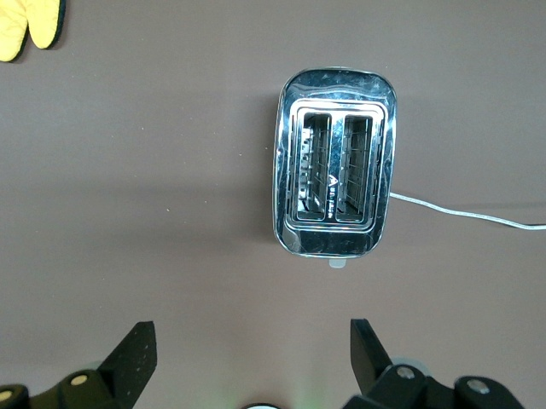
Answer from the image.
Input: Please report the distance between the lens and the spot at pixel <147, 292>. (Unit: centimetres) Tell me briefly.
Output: Estimated at 64.8 cm.
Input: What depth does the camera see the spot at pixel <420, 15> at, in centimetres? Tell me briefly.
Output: Approximately 55.5 cm.
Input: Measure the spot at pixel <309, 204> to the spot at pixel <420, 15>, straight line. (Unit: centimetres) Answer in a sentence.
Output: That's roughly 39.3 cm.
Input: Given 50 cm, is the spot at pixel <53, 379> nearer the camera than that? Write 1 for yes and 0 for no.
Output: 0
